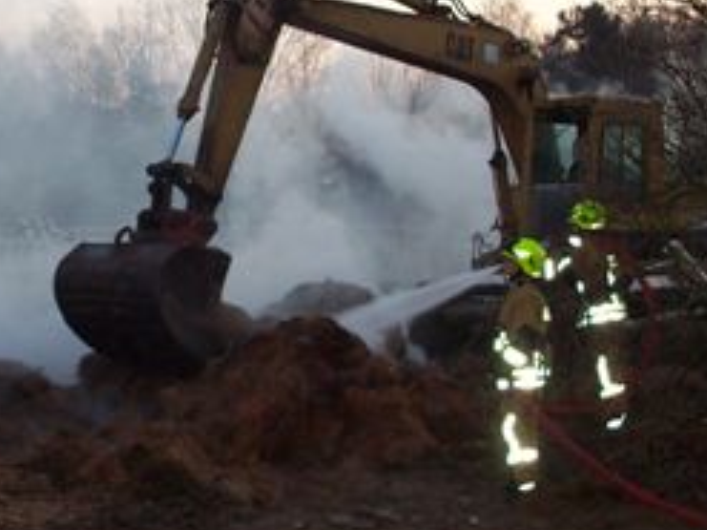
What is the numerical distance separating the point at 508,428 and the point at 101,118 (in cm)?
3984

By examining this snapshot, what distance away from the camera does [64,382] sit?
14298mm

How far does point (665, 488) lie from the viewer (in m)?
9.19

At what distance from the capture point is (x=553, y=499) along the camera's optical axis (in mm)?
9394

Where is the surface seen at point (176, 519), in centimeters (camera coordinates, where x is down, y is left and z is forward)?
(167, 117, 899)

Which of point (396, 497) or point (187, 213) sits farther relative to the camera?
point (187, 213)

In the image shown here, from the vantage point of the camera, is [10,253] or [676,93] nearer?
[676,93]

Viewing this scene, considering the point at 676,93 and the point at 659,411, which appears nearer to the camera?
the point at 676,93

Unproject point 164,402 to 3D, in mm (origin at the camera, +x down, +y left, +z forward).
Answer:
(1200, 1654, 11853)

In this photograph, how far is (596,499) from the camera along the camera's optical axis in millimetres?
9201

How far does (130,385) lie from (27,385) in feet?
3.54

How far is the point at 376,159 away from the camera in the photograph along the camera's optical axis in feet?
107

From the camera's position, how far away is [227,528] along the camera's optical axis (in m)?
8.94

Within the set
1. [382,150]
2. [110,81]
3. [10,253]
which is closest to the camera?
[10,253]

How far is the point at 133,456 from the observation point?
9.84 m

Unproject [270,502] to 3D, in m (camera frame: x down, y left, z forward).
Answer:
(1.67, 0.60, 9.68)

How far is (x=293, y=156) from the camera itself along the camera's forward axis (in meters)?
32.9

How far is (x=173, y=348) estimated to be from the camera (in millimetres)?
12314

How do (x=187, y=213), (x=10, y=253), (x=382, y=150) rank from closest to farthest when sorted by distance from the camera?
(x=187, y=213)
(x=10, y=253)
(x=382, y=150)

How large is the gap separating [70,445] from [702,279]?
4.80 meters

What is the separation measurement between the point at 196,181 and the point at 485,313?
4.00 m

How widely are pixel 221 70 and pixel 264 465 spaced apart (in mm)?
4398

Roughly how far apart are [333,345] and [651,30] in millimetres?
4859
